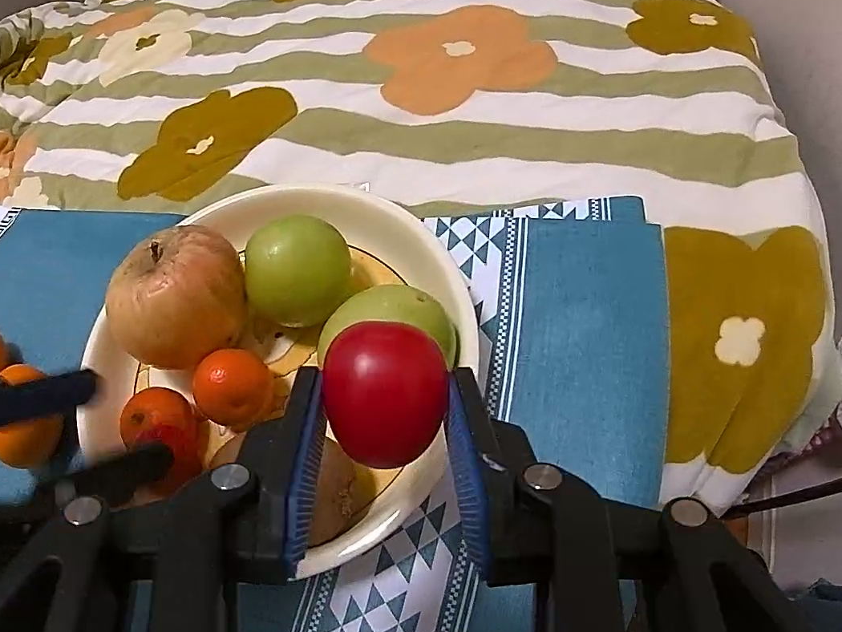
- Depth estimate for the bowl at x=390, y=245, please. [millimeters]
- It's about 245 millimeters away.
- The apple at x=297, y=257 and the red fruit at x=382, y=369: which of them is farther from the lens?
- Farther: the apple
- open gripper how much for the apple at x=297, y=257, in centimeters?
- About 5 centimeters, judging by the image.
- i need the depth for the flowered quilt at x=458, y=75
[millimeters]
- The flowered quilt at x=458, y=75 sits about 653 millimeters away.
